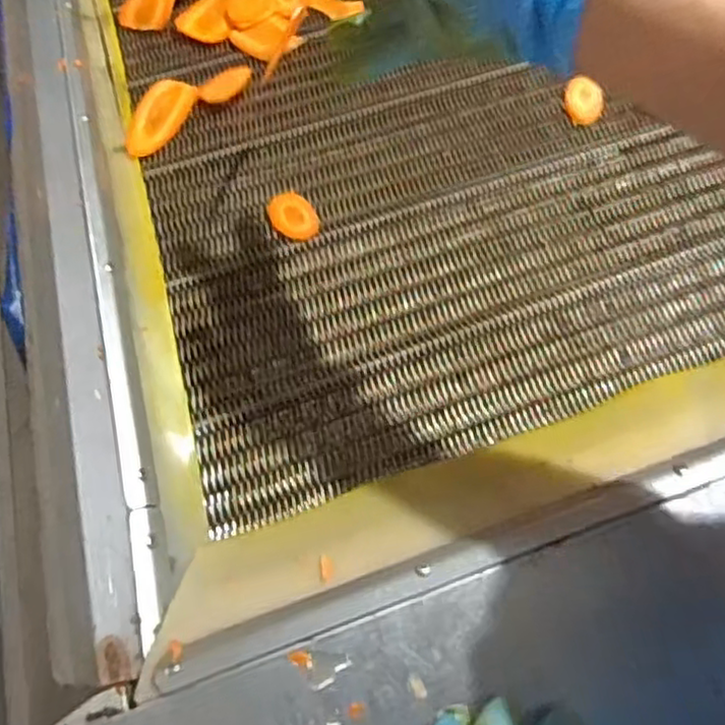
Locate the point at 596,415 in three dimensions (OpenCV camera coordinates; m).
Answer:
(0.157, 0.033, 0.463)

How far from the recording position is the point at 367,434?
0.47 m

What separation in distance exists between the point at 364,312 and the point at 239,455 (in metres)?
0.14

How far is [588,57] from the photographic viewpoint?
0.917 feet

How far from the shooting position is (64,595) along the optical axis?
0.40 metres

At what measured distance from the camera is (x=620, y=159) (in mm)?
559

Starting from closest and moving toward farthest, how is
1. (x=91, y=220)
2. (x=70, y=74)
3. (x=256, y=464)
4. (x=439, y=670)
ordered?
(x=439, y=670)
(x=256, y=464)
(x=91, y=220)
(x=70, y=74)

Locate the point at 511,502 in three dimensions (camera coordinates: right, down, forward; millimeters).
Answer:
(89, 81, 417)

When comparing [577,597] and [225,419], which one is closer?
[577,597]

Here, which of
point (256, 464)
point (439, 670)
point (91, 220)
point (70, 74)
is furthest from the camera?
point (70, 74)

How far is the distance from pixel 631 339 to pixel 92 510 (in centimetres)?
37.9

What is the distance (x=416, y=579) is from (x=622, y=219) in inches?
13.03

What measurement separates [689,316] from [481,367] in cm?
16.4

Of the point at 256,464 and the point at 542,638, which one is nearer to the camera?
the point at 542,638

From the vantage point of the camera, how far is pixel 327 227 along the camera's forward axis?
0.53 m

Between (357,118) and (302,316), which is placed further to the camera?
(357,118)

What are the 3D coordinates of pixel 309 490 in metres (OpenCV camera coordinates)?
(-0.034, 0.080, 0.453)

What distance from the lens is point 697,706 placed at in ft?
1.18

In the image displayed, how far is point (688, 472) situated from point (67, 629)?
1.187 feet

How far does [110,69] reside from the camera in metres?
0.61

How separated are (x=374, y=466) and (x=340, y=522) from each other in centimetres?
5.1

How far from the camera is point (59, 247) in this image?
483 mm

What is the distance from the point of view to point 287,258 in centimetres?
52.4
